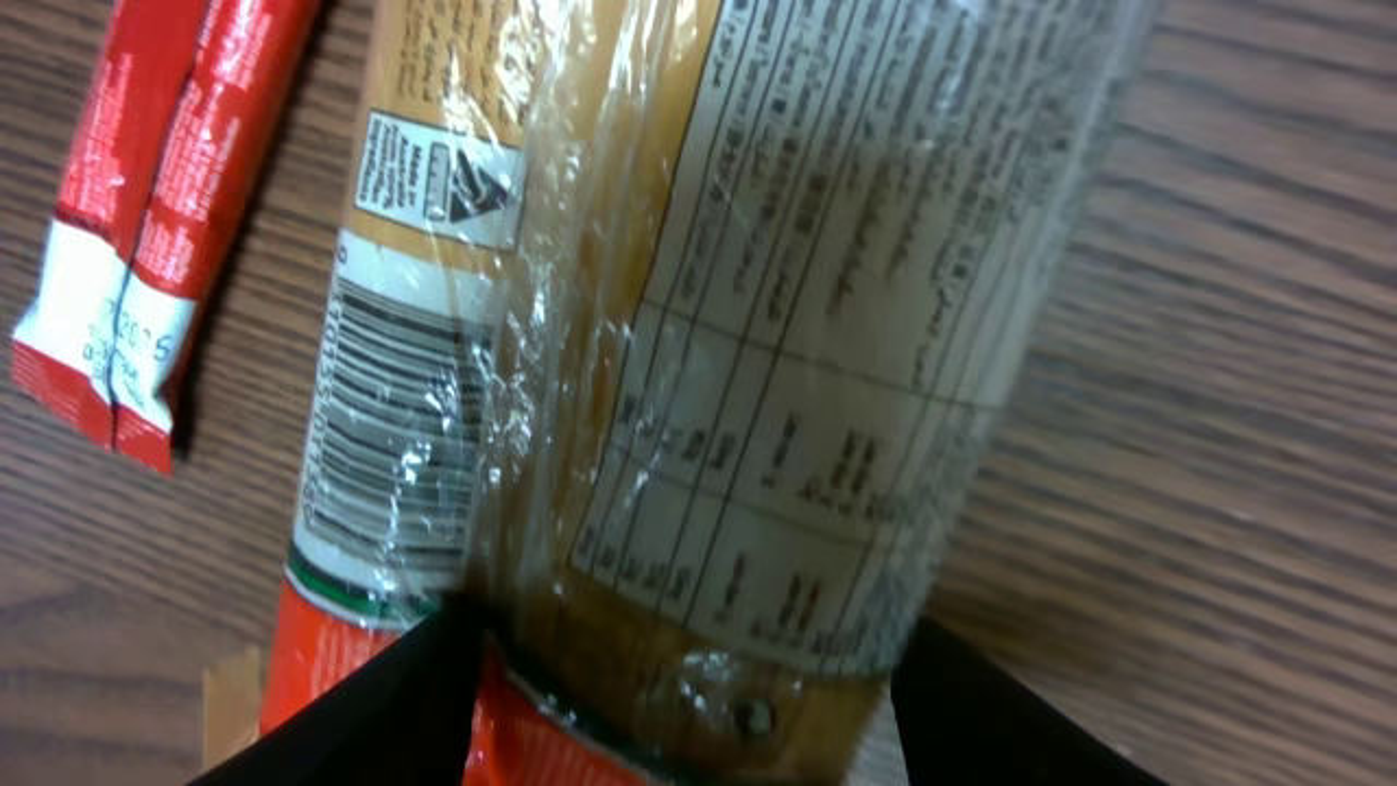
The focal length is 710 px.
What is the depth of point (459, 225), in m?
0.076
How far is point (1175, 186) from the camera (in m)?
0.088
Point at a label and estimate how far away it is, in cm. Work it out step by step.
Location: (439, 184)
Opposite edges: (428, 231), (454, 134)
Size in pixels = √((454 - 428)² + (231 - 134)²) = 100 px
Actual size ≈ 1.1 cm
Depth = focal length · actual size / size in pixels = 710 · 1.1 / 100 = 7.8 cm
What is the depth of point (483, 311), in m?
0.077
